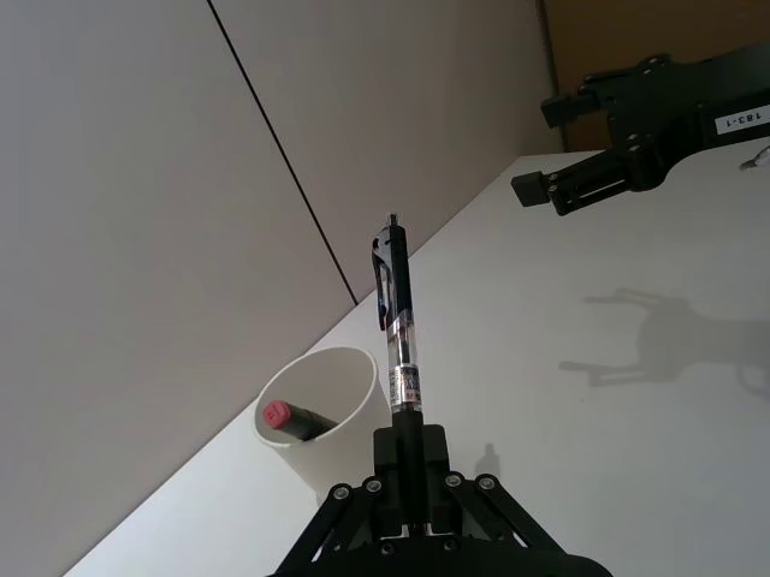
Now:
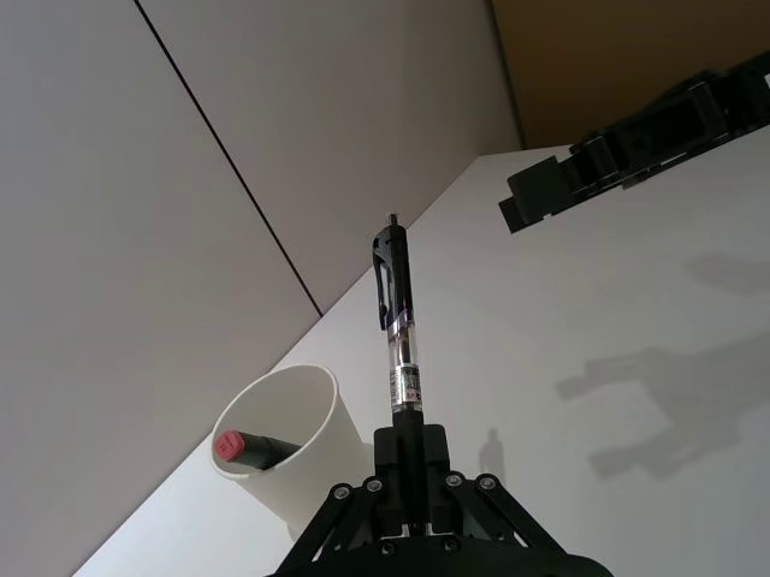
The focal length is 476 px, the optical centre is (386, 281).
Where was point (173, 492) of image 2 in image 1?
[211, 459]
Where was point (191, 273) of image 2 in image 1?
[239, 255]
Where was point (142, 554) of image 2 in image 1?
[181, 513]
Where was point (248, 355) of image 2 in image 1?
[286, 336]
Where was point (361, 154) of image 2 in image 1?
[404, 149]
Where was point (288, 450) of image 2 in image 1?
[327, 425]
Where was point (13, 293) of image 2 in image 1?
[81, 264]
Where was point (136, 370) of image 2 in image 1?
[183, 343]
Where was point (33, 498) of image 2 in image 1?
[88, 452]
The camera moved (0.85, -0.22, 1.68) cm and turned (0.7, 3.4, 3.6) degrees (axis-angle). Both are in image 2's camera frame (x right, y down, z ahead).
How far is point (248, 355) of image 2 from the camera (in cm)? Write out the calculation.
Same point in image 1: (286, 336)
Lens distortion: small
Corrected for the turn = (286, 336) rotated by (-0.7, -3.4, -3.6) degrees = (260, 350)
Disparity in x = 260 − 248 = 12 px
Pixels from centre = 260 − 386 = -126 px
Depth = (focal length × move right − pixels from centre × move ahead) ÷ disparity = (476 × 0.85 − (-126) × 1.68) ÷ 12 = (404.6 − (-211.68)) ÷ 12 = 616.28 ÷ 12 = 51.4 cm
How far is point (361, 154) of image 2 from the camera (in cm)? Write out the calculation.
Same point in image 1: (404, 149)
Lens distortion: small
Corrected for the turn = (404, 149) rotated by (-0.7, -3.4, -3.6) degrees = (368, 155)
Disparity in x = 368 − 361 = 7 px, too small to triangulate
Depth by eye ≈ 61.4 cm
